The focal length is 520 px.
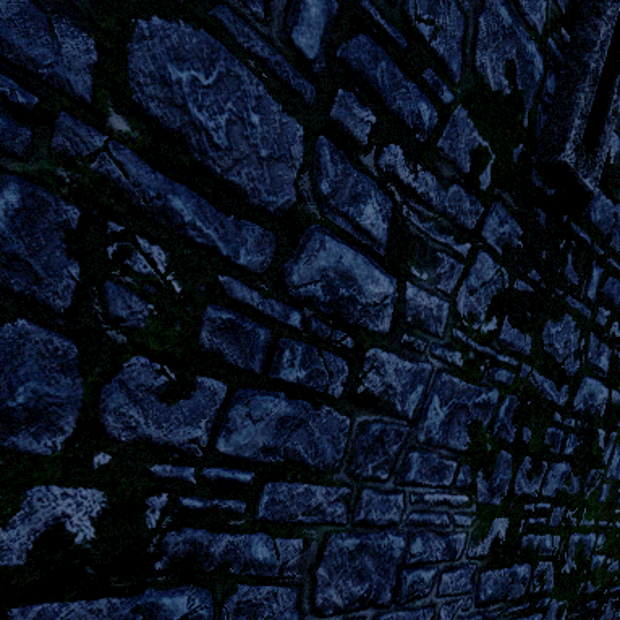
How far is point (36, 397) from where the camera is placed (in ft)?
6.88

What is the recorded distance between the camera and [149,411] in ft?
7.72

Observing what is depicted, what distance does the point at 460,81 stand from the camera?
131 inches

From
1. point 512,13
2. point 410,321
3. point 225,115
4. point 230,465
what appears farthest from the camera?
point 512,13

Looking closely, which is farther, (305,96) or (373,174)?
(373,174)

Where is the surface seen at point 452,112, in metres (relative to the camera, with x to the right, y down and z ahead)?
(0.90, -1.21, 3.30)

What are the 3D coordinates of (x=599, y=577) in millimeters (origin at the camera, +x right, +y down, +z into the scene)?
(3587, 3306, 5734)

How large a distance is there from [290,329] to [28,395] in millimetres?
1199

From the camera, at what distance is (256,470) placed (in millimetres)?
2701

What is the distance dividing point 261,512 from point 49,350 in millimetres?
1345

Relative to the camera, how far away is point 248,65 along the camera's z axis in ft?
8.17

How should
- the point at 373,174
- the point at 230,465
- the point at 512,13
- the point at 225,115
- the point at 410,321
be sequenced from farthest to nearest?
1. the point at 512,13
2. the point at 410,321
3. the point at 373,174
4. the point at 230,465
5. the point at 225,115

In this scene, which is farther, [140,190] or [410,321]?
[410,321]

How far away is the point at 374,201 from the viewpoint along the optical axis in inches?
118

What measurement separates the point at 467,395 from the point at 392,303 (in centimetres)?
109

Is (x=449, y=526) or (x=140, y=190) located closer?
(x=140, y=190)

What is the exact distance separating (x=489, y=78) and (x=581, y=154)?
1.13m

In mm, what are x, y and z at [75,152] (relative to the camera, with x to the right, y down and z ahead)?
(-858, -567, 2121)

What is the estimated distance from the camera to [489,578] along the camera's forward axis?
13.8ft

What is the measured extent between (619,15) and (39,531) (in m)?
5.32

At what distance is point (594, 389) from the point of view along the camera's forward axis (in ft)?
16.4

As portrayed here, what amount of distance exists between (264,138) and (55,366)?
1359 millimetres

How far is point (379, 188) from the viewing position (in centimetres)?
301
